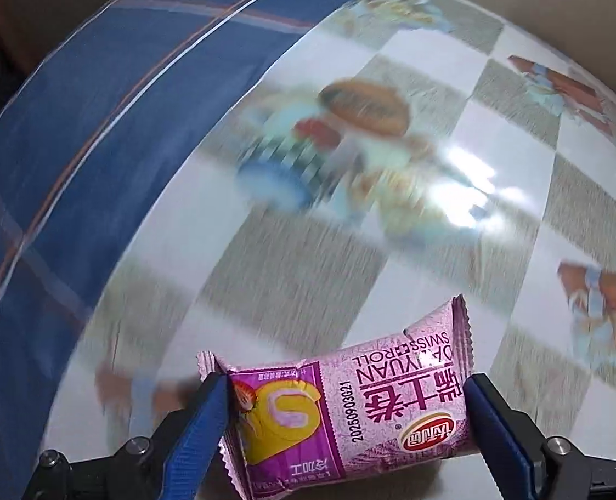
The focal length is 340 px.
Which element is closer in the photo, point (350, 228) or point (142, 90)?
point (350, 228)

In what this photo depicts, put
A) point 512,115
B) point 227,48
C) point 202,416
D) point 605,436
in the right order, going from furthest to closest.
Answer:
point 227,48 → point 512,115 → point 605,436 → point 202,416

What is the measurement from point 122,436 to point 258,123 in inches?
6.73

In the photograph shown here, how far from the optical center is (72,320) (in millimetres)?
141

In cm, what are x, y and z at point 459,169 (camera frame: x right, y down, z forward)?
(7.8, -4.4, 16.0)

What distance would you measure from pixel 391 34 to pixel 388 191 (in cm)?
13.4

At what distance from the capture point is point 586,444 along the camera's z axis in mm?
109

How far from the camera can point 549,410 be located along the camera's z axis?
118mm

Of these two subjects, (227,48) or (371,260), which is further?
(227,48)

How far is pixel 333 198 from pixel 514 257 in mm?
94

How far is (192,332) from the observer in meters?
0.138

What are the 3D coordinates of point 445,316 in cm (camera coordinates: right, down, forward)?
(4.9, 2.3, 11.2)

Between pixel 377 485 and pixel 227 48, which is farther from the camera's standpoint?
pixel 227 48

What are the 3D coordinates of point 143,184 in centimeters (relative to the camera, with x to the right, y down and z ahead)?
(-8.8, -3.7, 16.4)

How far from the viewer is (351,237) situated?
149 mm

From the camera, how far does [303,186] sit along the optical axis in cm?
15.8

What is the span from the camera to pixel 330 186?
0.518 ft

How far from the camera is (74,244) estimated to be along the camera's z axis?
15.5 cm

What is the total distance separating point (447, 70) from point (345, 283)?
6.28 inches

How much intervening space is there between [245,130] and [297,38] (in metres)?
0.088

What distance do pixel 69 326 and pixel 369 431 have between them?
15.3 centimetres

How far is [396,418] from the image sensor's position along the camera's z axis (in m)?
0.090

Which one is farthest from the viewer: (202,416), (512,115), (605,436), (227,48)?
(227,48)
